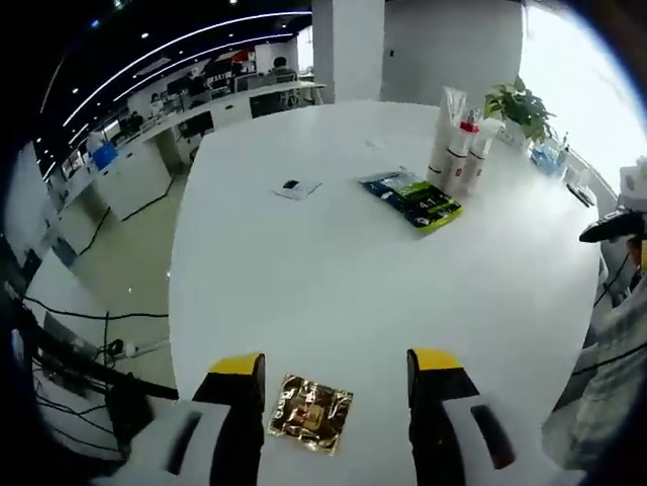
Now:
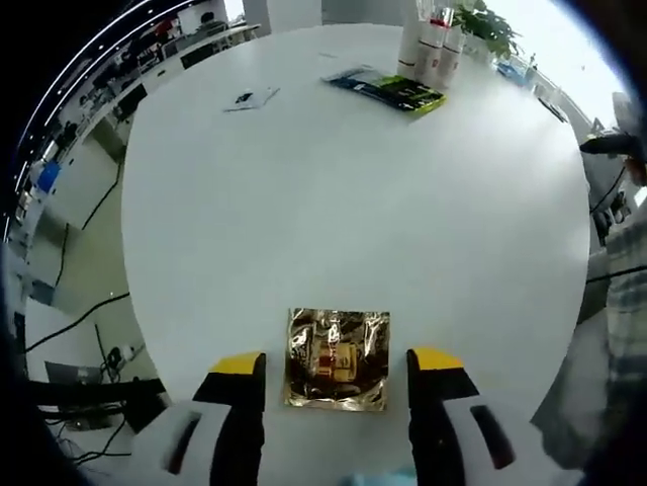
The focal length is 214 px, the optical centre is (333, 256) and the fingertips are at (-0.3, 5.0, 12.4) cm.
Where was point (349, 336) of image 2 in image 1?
[321, 401]
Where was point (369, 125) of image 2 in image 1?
[387, 236]
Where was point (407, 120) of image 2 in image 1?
[420, 235]
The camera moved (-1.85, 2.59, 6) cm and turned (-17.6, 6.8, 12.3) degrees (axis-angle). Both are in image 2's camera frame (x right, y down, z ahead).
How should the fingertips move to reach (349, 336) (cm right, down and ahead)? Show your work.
Match in image 1: (321, 401)
Lens distortion: too large to triangulate
Estimated depth ≈ 12.4 cm
Right of the camera ≈ 1.0 cm
Down from the camera ≈ 4.8 cm
From the fingertips = (right, down, depth) − fingertips = (1.0, 4.8, 12.4) − (-0.3, 5.0, 12.4) = (1.3, -0.2, 0.0) cm
Between the fingers? yes
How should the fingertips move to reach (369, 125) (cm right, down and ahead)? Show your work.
Match in image 1: (387, 236)
Lens distortion: too large to triangulate
Estimated depth ≈ 19.1 cm
Right of the camera ≈ 3.8 cm
Down from the camera ≈ -13.7 cm
From the fingertips = (right, down, depth) − fingertips = (3.8, -13.7, 19.1) − (-0.3, 5.0, 12.4) = (4.1, -18.7, 6.7) cm
Between the fingers? no
